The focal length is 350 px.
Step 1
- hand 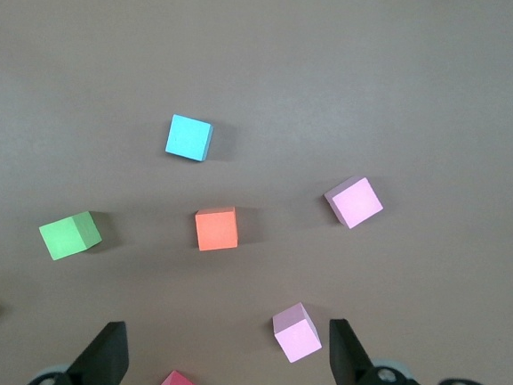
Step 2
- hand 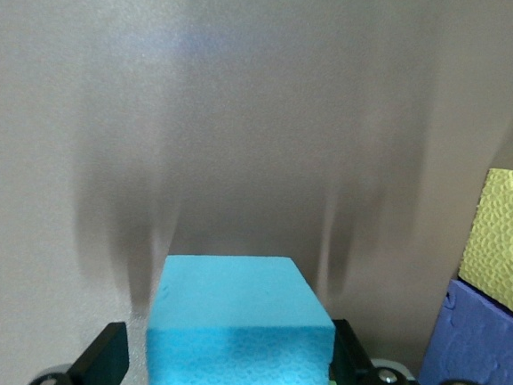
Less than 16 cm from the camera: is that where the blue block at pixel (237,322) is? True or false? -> True
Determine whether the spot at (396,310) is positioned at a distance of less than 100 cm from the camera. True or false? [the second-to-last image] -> True
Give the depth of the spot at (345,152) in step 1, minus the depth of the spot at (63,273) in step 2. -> 44.1 cm
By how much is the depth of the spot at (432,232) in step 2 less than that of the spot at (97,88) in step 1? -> 40.5 cm
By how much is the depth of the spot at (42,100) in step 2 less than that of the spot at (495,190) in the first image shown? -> 46.4 cm
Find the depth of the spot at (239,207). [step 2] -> 16.0 cm
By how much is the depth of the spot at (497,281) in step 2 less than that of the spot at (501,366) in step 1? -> 48.6 cm
